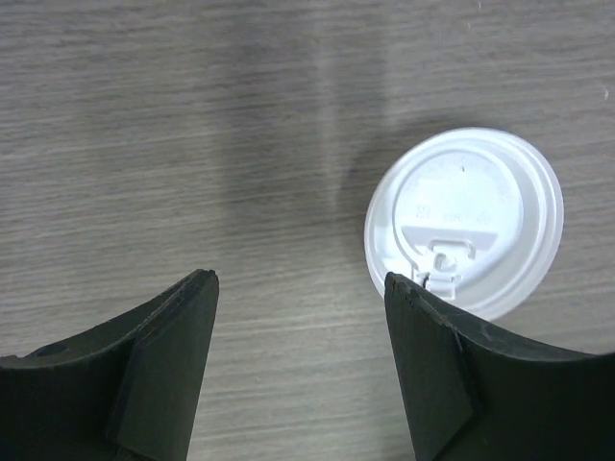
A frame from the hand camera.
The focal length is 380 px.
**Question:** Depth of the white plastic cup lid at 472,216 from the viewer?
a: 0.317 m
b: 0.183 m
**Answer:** b: 0.183 m

